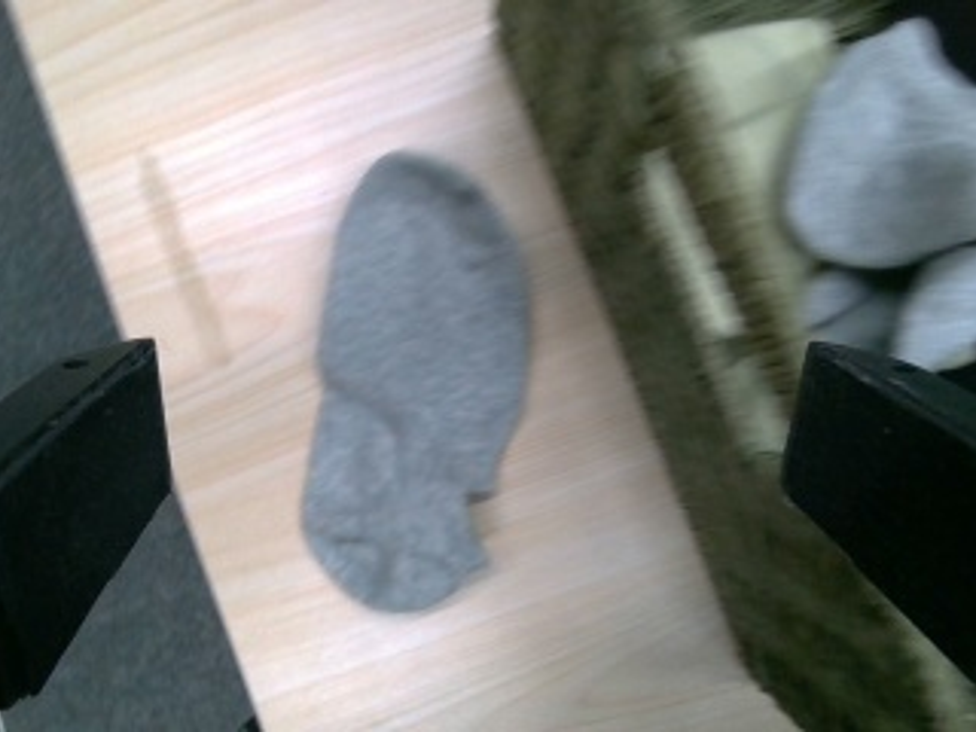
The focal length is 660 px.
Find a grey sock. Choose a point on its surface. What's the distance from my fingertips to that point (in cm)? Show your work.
Where the fingertips would meet: pixel (492, 378), depth: about 11.2 cm
Grey sock: pixel (425, 297), depth: about 23.6 cm
Forward = object depth - fingertip depth = 23.6 - 11.2 = 12.4 cm
Right of the fingertips: about -1.3 cm
Down from the fingertips: about -2.7 cm
Straight-line distance = sqrt(forward^2 + right^2 + down^2) = sqrt(12.4^2 + (-1.3)^2 + (-2.7)^2) = 12.8 cm
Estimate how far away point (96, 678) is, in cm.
90.0
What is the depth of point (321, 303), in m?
0.25
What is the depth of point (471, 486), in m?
0.24
